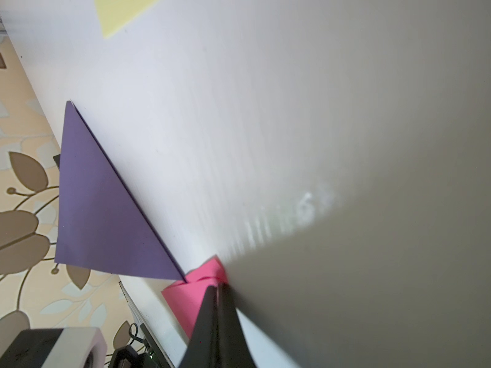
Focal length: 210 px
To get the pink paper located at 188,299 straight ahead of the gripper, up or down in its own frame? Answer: down
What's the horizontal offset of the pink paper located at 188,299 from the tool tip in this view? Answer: 0.7 inches left
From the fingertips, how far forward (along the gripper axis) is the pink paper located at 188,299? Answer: 1.0 inches
